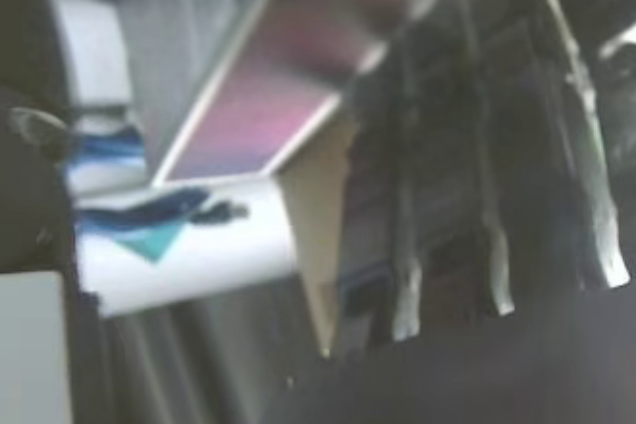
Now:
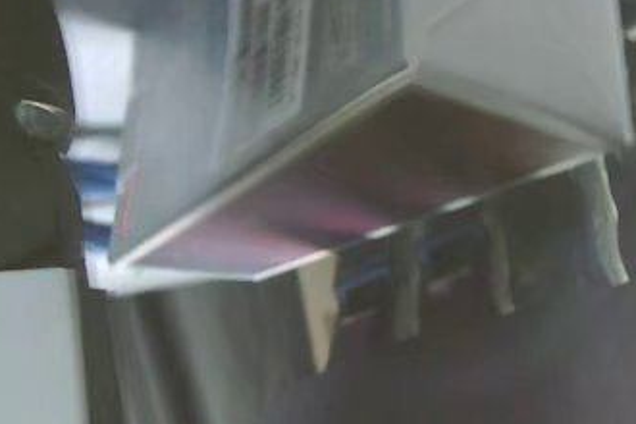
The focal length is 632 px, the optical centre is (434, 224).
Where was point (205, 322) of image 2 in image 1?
[239, 329]
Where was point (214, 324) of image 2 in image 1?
[248, 330]
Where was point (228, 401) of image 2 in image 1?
[265, 402]
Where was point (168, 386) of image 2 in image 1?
[208, 391]
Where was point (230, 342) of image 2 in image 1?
[263, 346]
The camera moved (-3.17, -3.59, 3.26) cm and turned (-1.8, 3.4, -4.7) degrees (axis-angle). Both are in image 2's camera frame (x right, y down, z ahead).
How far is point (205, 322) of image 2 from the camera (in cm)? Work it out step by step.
In image 1: (239, 329)
Lens distortion: small
With the camera's turn undone = (239, 329) rotated by (1.8, -3.4, 4.7) degrees = (191, 293)
Parallax in y = 293 - 322 = -29 px
Pixels from centre = 293 - 224 = 69 px
Depth = (focal length * move down - pixels from centre * move ahead) / parallax = (632 * (-3.59) - 69 * 3.26) / (-29) = (-2268.88 - 224.94) / (-29) = -2493.82 / (-29) = 86.0 cm
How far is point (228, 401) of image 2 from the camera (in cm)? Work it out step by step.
In image 1: (265, 402)
Lens distortion: small
With the camera's turn undone = (265, 402) rotated by (1.8, -3.4, 4.7) degrees = (212, 368)
Parallax in y = 368 - 401 = -33 px
Pixels from centre = 368 - 224 = 144 px
Depth = (focal length * move down - pixels from centre * move ahead) / parallax = (632 * (-3.59) - 144 * 3.26) / (-33) = (-2268.88 - 469.44) / (-33) = -2738.32 / (-33) = 83.0 cm
